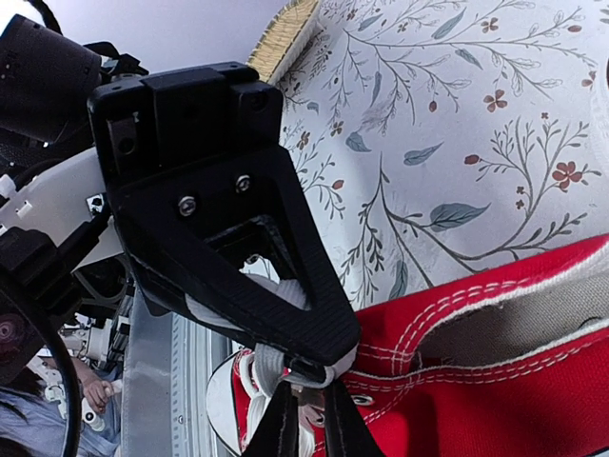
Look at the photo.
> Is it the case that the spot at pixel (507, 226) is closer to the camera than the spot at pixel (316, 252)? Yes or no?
No
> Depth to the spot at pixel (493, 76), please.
143 mm
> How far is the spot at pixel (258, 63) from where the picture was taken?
427 mm
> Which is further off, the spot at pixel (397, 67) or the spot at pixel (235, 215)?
The spot at pixel (397, 67)
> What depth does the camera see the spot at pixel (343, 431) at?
63 mm
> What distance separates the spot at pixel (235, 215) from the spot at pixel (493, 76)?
152 mm
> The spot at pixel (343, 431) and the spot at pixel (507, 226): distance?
106 mm
